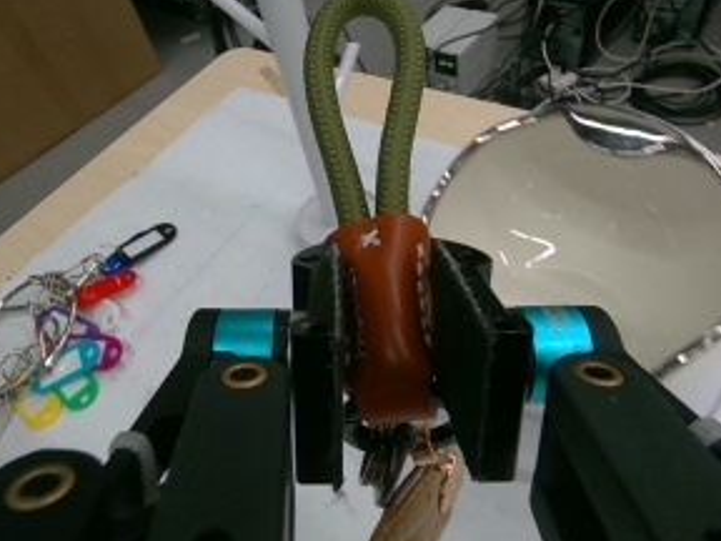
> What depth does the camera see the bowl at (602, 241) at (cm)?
27.6 cm
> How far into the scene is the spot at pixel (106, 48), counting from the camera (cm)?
172.8 cm
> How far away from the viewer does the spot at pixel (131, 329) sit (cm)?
34.9 cm
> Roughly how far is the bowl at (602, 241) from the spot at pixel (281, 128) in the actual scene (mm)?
279 mm
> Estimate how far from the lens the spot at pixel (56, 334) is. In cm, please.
33.9 cm
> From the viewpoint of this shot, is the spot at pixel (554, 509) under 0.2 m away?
yes
